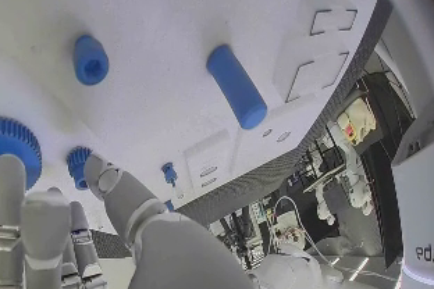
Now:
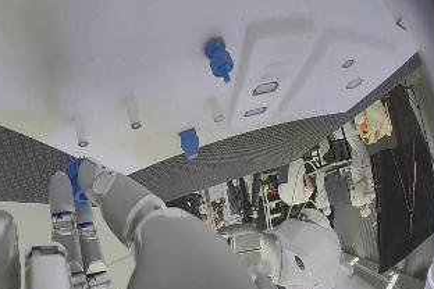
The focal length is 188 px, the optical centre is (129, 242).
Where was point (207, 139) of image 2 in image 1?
[183, 203]
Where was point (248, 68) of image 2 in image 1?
[191, 167]
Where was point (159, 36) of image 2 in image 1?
[133, 173]
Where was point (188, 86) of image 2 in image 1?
[157, 185]
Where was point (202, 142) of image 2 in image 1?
[179, 205]
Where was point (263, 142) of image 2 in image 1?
[233, 189]
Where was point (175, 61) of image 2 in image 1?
[145, 178]
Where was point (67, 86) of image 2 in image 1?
[88, 202]
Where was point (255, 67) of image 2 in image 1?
[195, 165]
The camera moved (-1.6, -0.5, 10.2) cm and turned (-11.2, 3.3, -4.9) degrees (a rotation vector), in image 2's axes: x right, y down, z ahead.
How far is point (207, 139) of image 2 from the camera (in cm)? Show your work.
Same point in image 1: (183, 203)
Lens distortion: too large to triangulate
Depth by eye ≈ 22.1 cm
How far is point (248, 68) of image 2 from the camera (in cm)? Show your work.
Same point in image 1: (191, 167)
Lens distortion: too large to triangulate
Depth by eye ≈ 9.8 cm
